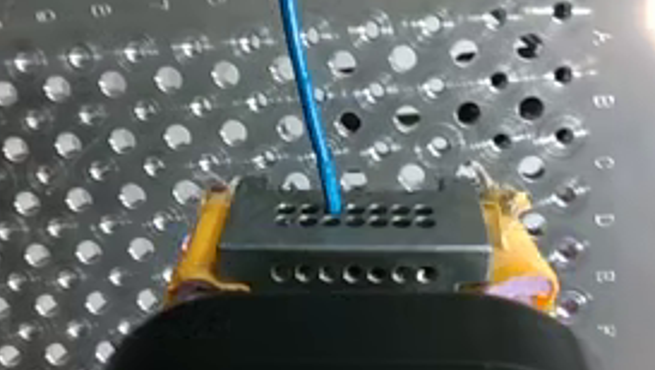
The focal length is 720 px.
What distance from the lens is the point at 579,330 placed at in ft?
0.89

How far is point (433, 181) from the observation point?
0.866ft

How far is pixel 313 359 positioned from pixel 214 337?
0.039 feet

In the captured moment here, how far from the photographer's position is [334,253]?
10.9 centimetres

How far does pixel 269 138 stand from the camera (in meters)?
0.26

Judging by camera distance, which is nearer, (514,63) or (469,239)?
(469,239)

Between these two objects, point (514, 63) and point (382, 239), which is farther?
point (514, 63)

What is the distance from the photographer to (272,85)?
0.827 ft

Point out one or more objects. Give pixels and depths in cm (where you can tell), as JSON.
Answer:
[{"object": "grey connector", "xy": [349, 243], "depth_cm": 10.9}, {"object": "blue cable", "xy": [301, 58]}, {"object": "perforated table", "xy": [27, 116], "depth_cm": 26.4}]

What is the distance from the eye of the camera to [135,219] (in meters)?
0.27

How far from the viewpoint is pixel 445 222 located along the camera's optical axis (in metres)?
0.11

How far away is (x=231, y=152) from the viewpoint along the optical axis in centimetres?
26.0

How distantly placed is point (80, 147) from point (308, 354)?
20.6cm

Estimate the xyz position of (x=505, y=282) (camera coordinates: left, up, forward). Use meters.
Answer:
(-0.027, -0.015, 0.109)

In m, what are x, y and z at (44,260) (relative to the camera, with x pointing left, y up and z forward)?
(0.105, -0.028, 0.274)

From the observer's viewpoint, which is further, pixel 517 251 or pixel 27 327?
pixel 27 327

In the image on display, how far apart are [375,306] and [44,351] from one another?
23.0 cm

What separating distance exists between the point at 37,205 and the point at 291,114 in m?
0.10
